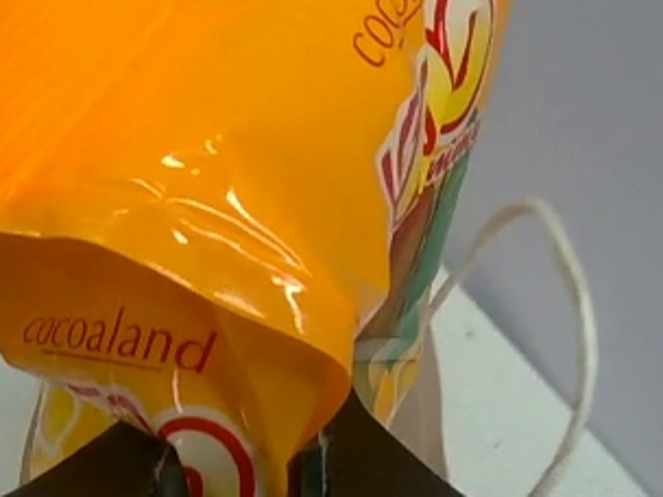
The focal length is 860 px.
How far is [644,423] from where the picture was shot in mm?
584

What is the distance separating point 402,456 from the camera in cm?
9.1

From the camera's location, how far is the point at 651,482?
0.605m

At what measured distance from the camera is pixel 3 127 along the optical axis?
9.1 cm

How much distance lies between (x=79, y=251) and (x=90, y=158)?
11mm

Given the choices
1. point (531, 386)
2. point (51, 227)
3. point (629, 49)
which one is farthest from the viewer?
point (531, 386)

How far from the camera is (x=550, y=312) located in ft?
1.959

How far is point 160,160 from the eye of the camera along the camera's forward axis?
9.2cm

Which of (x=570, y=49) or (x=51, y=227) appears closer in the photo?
(x=51, y=227)

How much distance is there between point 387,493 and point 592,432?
0.575 metres

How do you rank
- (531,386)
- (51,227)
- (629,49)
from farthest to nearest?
(531,386) → (629,49) → (51,227)

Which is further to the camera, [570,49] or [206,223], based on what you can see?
[570,49]

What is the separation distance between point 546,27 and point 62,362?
0.448 meters

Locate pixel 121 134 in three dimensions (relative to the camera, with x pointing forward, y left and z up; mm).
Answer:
(93, 23, 13)

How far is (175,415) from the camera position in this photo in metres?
0.093

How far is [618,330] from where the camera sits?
0.563 meters

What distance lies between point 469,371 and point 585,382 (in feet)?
0.259

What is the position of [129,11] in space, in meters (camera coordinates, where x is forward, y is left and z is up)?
(0.100, 0.024, 0.028)

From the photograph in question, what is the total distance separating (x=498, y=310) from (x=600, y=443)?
0.118 m

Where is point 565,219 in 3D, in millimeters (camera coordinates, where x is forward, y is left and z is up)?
(550, -149, 19)

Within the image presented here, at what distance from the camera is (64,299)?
0.093m
